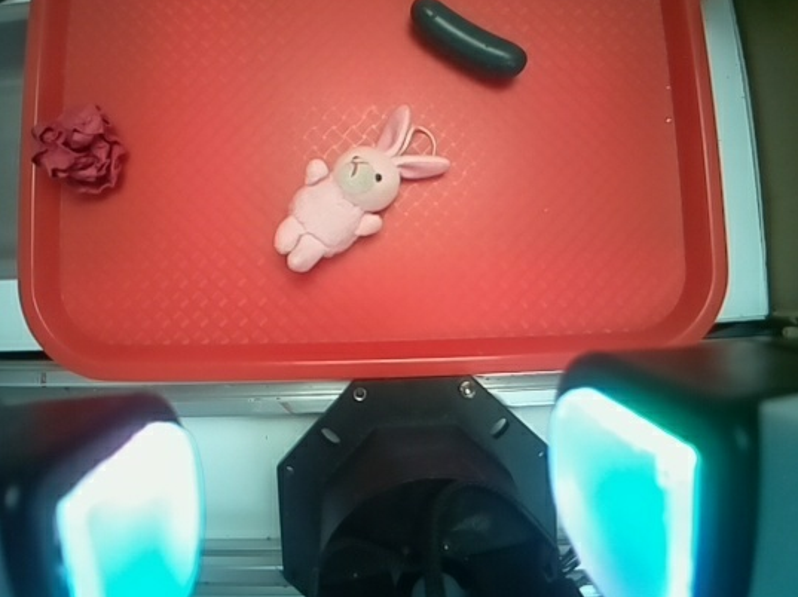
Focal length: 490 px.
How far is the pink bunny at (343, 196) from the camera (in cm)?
27.4
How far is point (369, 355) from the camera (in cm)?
27.4
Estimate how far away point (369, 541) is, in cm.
20.1
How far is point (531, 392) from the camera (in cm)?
28.2
